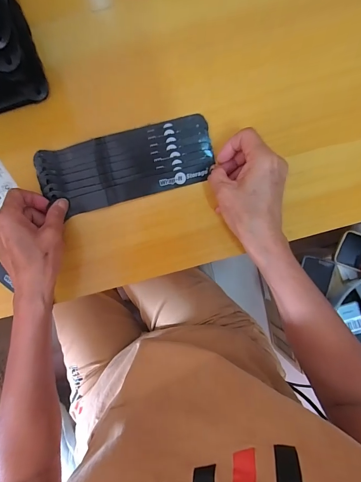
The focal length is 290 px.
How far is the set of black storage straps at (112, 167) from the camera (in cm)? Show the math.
Edges: (39, 187), (212, 146)
Real size ≈ 20.2 cm
Apparent size = √((212 − 39)² + (187 − 146)²) = 178 px
Distance = focal length × real size ÷ apparent size = 290 × 20.2 ÷ 178 = 32.9 cm
